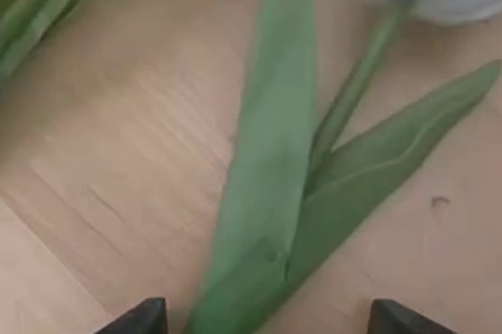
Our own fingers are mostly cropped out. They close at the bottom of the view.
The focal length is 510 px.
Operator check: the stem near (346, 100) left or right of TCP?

right

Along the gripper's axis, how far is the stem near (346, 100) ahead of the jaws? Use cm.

1.4 centimeters

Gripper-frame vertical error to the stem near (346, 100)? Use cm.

up: 4.5 centimeters

